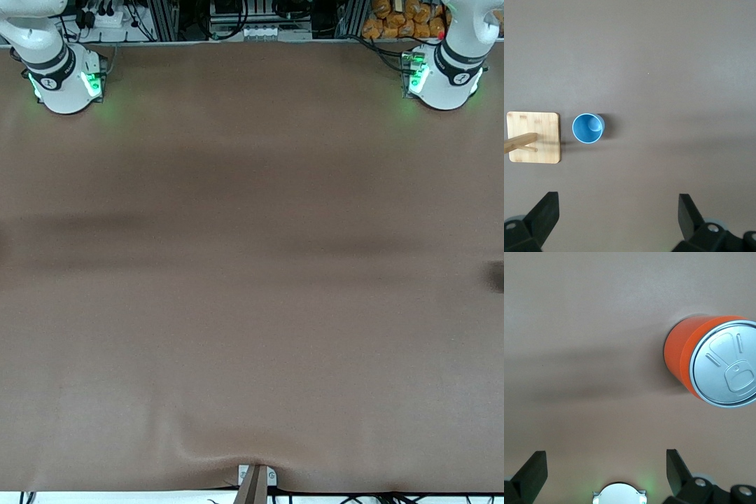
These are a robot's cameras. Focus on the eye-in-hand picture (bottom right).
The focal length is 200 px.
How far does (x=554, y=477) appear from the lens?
683 millimetres

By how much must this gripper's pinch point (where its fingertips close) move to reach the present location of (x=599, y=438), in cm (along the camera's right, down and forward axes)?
(-7.8, 13.5, 48.2)

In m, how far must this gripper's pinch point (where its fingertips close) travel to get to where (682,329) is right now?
0.382

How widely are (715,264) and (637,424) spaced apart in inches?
19.01

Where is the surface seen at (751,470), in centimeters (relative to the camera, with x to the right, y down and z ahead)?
(40.8, 31.2, 69.5)

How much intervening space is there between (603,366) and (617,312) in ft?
0.503

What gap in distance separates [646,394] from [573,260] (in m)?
0.406

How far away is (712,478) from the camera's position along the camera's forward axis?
27.61 inches

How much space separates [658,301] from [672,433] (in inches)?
15.69

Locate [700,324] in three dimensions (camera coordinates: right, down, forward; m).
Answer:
(0.138, -0.104, 0.402)

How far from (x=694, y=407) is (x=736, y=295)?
32.6 cm

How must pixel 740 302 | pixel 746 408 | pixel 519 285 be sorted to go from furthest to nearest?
pixel 746 408 → pixel 740 302 → pixel 519 285

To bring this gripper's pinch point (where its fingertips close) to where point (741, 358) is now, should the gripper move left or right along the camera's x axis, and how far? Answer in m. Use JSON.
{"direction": "right", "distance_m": 0.219}

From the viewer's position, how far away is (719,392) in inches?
15.49

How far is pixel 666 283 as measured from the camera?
52.1 centimetres

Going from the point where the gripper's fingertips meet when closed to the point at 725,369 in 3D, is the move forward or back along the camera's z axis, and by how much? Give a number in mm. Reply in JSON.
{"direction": "forward", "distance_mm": 216}

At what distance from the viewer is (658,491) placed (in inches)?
28.08

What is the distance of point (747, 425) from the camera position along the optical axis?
0.647m

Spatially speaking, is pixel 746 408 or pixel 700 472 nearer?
pixel 746 408

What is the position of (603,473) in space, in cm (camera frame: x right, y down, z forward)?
(-9.2, 32.4, 68.3)

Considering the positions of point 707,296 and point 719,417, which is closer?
point 707,296

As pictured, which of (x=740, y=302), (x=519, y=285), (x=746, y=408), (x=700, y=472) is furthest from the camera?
(x=700, y=472)

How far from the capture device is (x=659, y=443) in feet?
2.152

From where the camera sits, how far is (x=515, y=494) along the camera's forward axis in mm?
95

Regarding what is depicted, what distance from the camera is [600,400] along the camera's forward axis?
60.7 cm

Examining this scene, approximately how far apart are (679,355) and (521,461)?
61.6 centimetres

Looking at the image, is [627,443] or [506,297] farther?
[627,443]
